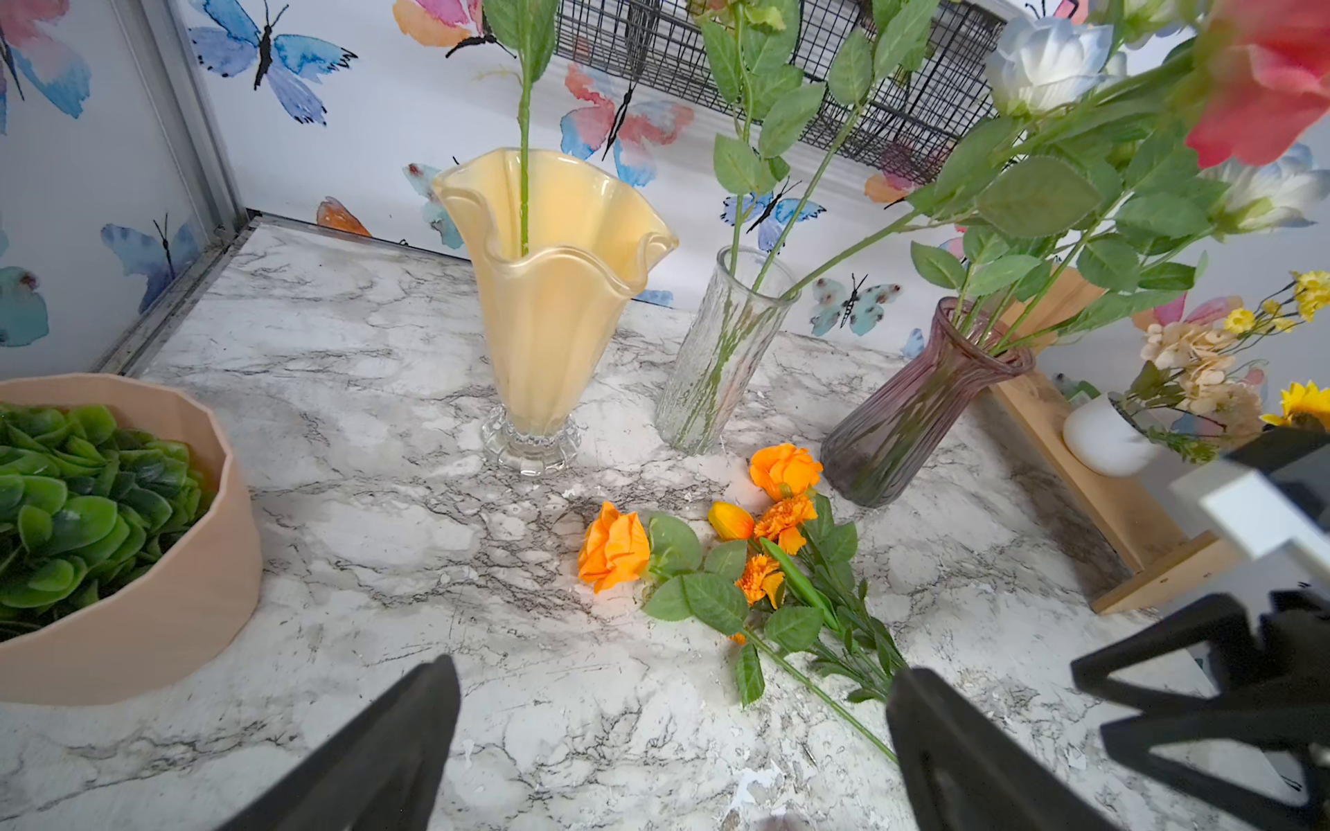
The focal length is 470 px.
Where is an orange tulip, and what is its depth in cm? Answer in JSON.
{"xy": [731, 521], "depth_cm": 42.6}
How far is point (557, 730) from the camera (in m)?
0.314
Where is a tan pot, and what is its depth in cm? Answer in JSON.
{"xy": [145, 636], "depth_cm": 22.3}
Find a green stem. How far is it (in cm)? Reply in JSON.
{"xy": [755, 638], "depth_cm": 37.7}
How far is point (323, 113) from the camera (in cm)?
48.0
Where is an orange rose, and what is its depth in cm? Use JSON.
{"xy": [616, 549], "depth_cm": 35.6}
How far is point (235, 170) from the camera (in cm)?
50.8
